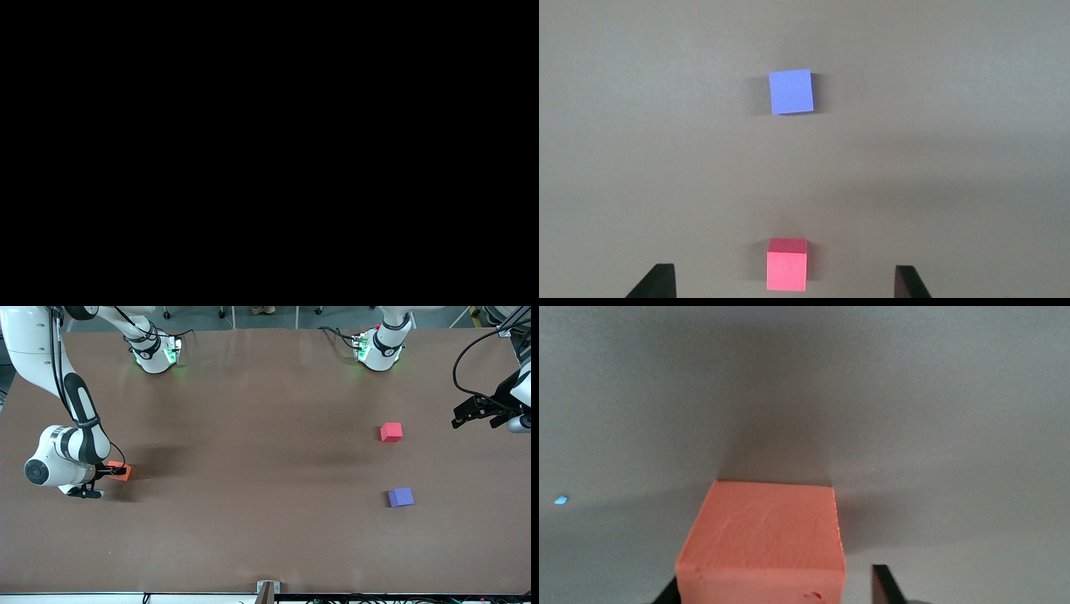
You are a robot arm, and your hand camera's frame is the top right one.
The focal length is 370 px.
vertical aim offset for the purple-blue cube at (790, 93), gripper frame: Up by 11 centimeters
fingers to the pinkish-red cube at (787, 262) forward along the gripper's axis: 39 centimeters
